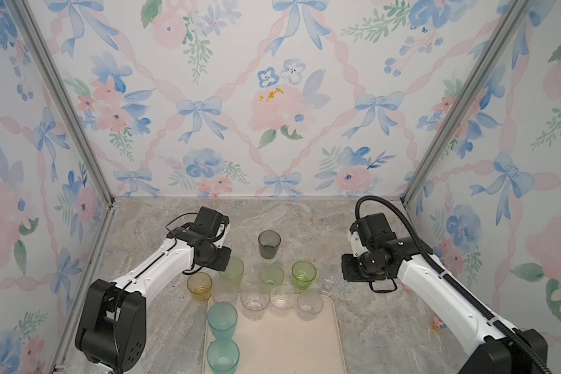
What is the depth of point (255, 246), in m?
1.095
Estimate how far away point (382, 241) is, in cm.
65.9
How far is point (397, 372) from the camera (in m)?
0.835
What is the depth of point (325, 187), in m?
1.258
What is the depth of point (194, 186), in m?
1.246
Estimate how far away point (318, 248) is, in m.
1.099
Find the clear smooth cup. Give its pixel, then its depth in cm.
(254, 300), 95.5 cm
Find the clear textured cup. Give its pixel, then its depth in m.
(282, 299), 0.950 m
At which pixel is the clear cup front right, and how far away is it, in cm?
(332, 281), 99.9 cm
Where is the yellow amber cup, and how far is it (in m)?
(199, 284), 0.994 m
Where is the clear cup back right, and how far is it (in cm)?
(316, 254), 108.4 cm
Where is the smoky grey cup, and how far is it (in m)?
(269, 240), 1.108 m
